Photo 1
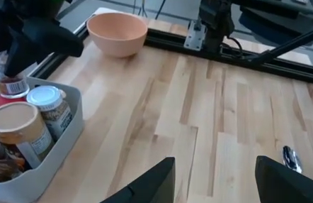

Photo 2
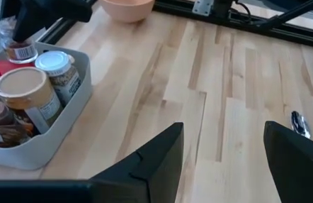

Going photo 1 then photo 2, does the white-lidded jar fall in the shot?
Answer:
No.
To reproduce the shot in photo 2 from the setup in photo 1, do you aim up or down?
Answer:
Down.
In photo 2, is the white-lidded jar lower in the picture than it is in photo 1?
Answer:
No.
